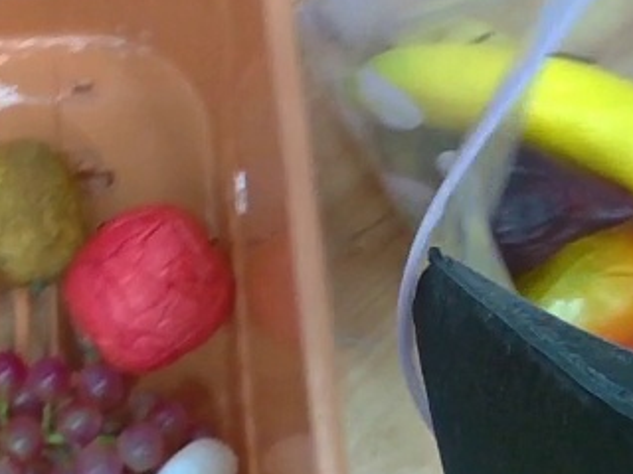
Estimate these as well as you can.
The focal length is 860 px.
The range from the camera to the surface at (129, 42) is 41.5 cm.
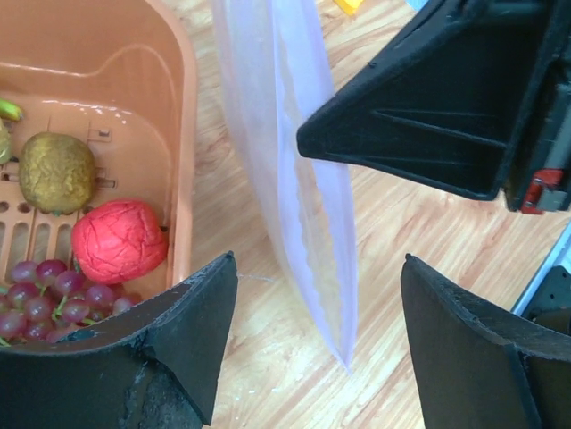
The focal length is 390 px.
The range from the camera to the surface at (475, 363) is 7.5 cm.
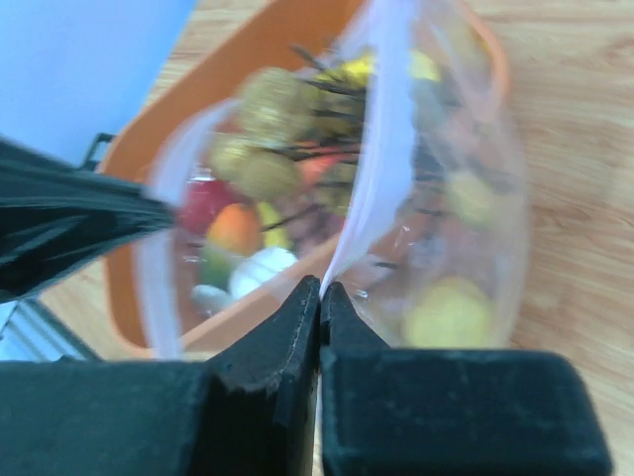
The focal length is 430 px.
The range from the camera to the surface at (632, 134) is 36.1 cm.
